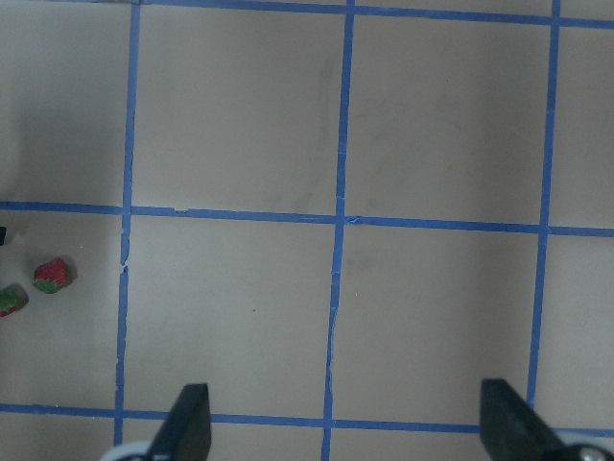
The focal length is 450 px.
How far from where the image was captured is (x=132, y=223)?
508mm

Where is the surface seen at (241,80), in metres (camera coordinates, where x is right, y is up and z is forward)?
(-0.076, 0.172, 0.503)

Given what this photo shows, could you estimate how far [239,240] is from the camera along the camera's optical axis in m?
0.511

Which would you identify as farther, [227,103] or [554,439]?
[227,103]

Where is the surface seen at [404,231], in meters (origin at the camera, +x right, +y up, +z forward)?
(0.111, 0.000, 0.513)

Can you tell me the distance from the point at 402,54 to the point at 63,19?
0.383 meters

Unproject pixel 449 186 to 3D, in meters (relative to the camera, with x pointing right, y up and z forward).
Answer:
(0.162, 0.052, 0.511)

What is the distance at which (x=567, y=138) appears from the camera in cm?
50.9

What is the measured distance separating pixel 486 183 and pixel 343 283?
0.200 m

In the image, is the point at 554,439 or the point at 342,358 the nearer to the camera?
the point at 554,439

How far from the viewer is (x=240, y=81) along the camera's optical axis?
50.3cm

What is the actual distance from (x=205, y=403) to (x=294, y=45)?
17.61 inches

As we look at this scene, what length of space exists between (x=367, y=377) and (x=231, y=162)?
29.4cm

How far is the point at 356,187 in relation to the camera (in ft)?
1.672

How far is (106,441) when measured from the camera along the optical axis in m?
0.519

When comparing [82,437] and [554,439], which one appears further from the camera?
[82,437]

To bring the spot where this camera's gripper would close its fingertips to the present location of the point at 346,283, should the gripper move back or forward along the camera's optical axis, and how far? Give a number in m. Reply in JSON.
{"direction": "forward", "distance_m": 0.354}

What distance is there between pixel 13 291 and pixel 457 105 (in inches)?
21.67

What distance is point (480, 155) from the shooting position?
50.9 centimetres

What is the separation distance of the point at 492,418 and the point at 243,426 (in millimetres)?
441

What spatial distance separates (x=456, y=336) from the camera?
20.41 inches

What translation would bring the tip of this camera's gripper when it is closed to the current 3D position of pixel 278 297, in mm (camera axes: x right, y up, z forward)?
(-46, -17, 354)

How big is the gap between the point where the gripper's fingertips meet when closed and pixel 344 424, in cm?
39.8

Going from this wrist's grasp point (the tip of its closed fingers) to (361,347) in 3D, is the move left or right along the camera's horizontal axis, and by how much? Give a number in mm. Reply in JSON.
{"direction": "right", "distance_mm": 49}

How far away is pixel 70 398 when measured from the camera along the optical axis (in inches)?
20.32
